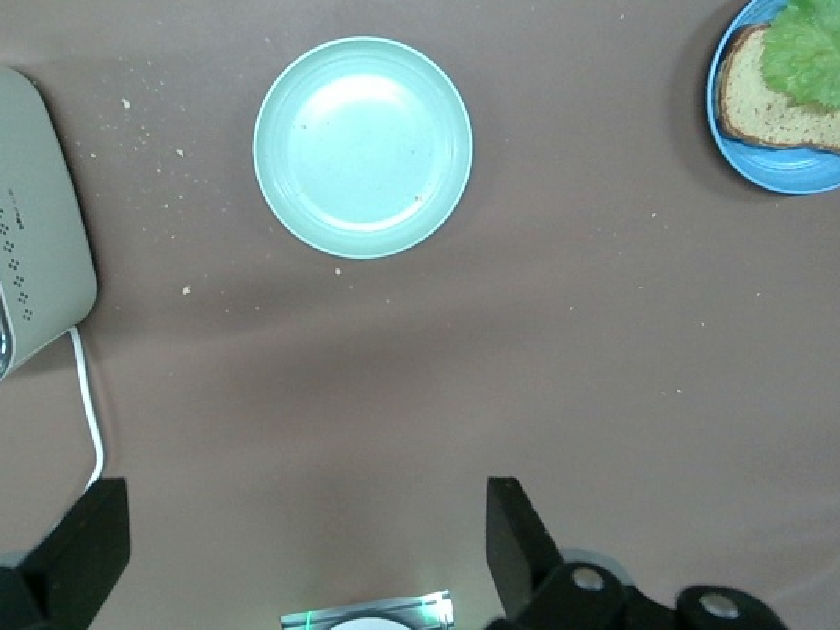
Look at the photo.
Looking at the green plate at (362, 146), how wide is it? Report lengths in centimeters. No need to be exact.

roughly 20 cm

